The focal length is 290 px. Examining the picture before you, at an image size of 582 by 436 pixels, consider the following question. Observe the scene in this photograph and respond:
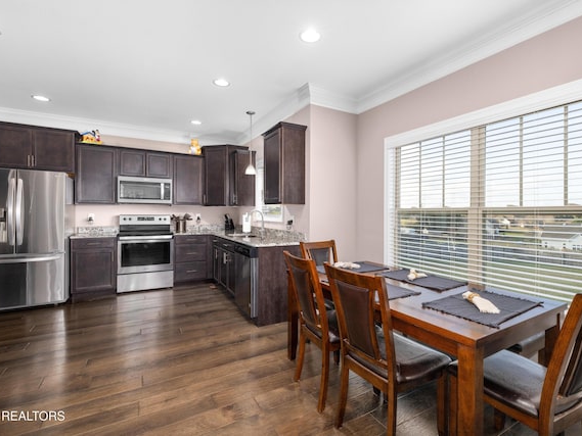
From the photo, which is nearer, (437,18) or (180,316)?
(437,18)

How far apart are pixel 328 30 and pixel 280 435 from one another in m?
2.93

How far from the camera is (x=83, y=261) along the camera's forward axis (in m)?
4.46

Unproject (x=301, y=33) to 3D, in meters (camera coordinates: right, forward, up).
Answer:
(0.09, 2.45, 1.55)

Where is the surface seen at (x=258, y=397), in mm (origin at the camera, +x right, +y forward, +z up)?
(-226, 2063, -1266)

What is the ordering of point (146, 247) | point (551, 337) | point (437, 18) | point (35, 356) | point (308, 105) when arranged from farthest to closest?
point (146, 247) → point (308, 105) → point (35, 356) → point (437, 18) → point (551, 337)

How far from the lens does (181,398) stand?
2062 mm

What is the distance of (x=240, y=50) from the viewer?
9.00 feet

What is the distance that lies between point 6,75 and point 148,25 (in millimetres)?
2204

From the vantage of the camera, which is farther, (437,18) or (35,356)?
(35,356)

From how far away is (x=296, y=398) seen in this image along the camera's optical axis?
2.04m

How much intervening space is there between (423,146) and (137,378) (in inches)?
132

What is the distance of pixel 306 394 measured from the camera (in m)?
2.09

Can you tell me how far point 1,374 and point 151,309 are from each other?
158 cm

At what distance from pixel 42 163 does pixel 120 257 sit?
171 centimetres

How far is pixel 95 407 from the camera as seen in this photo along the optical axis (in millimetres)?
1976

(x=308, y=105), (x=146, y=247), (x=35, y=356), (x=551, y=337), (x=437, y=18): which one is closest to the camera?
(x=551, y=337)

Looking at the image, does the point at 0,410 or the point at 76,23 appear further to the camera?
the point at 76,23

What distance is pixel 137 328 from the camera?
131 inches

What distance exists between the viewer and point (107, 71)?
321 cm

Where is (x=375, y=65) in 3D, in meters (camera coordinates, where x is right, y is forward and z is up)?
(0.87, 2.94, 1.55)

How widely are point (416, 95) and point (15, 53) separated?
397 cm

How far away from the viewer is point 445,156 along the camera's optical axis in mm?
2807
